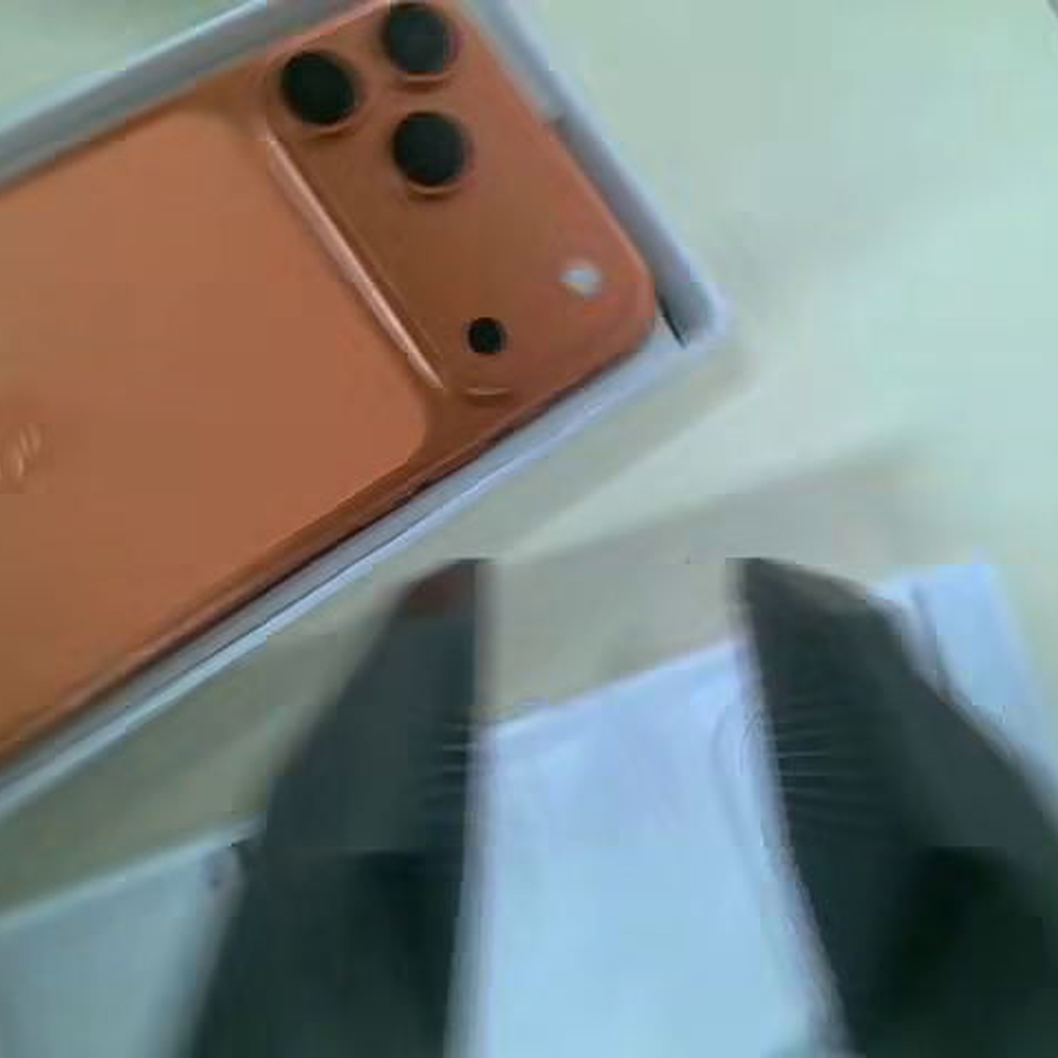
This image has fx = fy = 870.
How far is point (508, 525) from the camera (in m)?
0.171
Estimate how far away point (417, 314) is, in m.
0.153
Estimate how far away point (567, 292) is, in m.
0.158
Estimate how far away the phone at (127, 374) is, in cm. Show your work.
True span ~ 8.2 cm
Edge pixels: (5, 186), (265, 585)
Span in pixels = sqrt((265 - 5)**2 + (585 - 186)**2) = 476 px
Depth = focal length * true span / span in pixels = 870 * 8.2 / 476 = 15.0 cm
